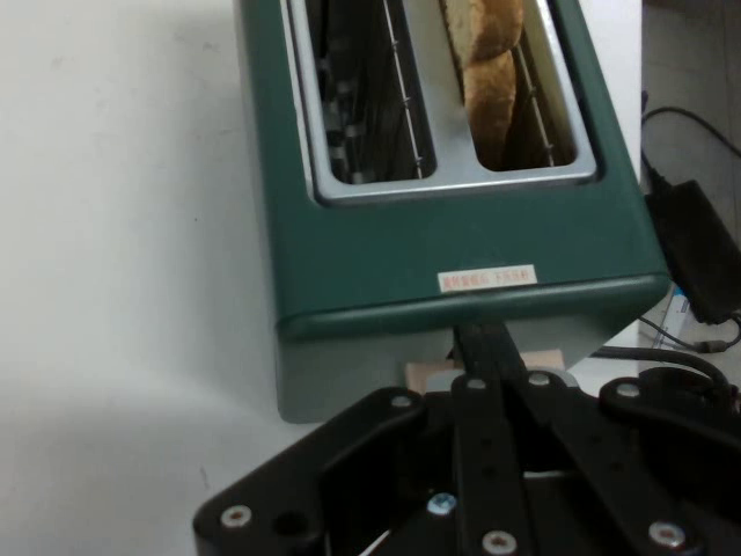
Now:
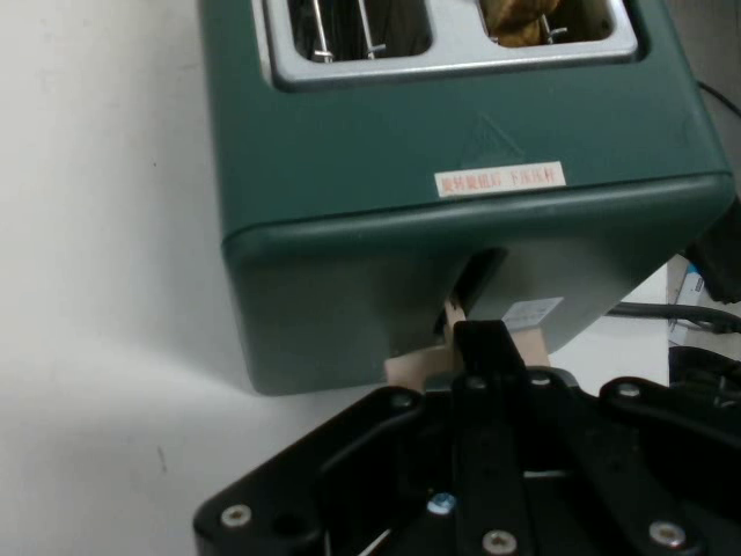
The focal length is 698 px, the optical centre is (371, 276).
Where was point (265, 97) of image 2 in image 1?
[310, 210]
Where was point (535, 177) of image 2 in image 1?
[514, 276]
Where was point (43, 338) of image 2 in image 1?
[100, 371]
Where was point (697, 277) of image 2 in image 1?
[683, 299]
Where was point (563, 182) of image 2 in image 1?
[535, 280]
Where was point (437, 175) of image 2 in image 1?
[439, 274]
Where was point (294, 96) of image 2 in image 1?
[331, 210]
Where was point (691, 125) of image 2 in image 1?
[636, 234]
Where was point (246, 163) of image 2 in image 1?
[295, 264]
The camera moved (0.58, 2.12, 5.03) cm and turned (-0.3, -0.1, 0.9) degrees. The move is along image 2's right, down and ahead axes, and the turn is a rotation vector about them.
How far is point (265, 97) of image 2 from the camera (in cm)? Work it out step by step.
Same point in image 1: (310, 210)
Lens distortion: small
Corrected for the turn = (310, 210) rotated by (0.3, 0.1, -0.9) degrees = (310, 207)
Disparity in y = 207 − 97 = 110 px
Pixels from centre = 207 − 276 = -69 px
Depth = (focal length × move down − pixels from centre × move ahead) ÷ disparity = (698 × 2.12 − (-69) × 5.03) ÷ 110 = (1479.76 − (-347.07)) ÷ 110 = 1826.83 ÷ 110 = 16.6 cm
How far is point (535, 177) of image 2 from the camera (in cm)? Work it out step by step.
Same point in image 1: (514, 276)
Lens distortion: small
Corrected for the turn = (514, 276) rotated by (0.3, 0.1, -0.9) degrees = (515, 270)
Disparity in y = 270 − 177 = 93 px
Pixels from centre = 270 − 276 = -6 px
Depth = (focal length × move down − pixels from centre × move ahead) ÷ disparity = (698 × 2.12 − (-6) × 5.03) ÷ 93 = (1479.76 − (-30.18)) ÷ 93 = 1509.94 ÷ 93 = 16.2 cm
